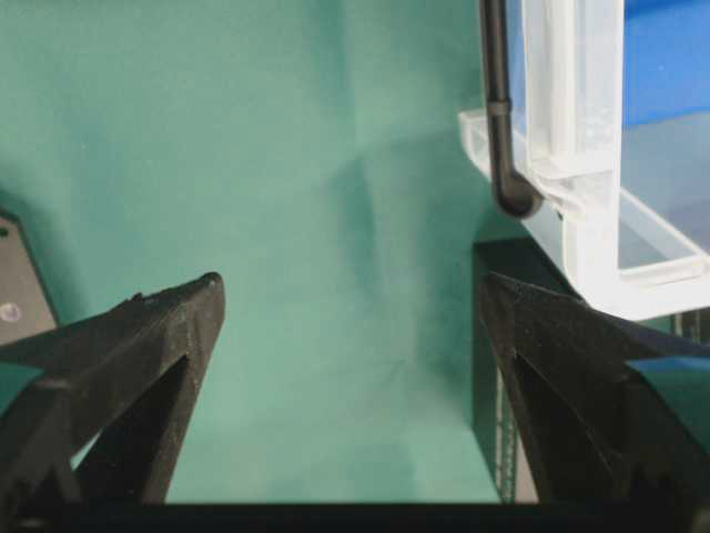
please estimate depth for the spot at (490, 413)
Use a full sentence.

The spot at (490, 413) appears at a camera distance of 41.4 cm.

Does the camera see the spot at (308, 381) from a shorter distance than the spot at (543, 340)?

No.

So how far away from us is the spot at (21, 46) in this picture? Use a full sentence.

Seen from the camera, the spot at (21, 46) lies at a depth of 32.9 cm.

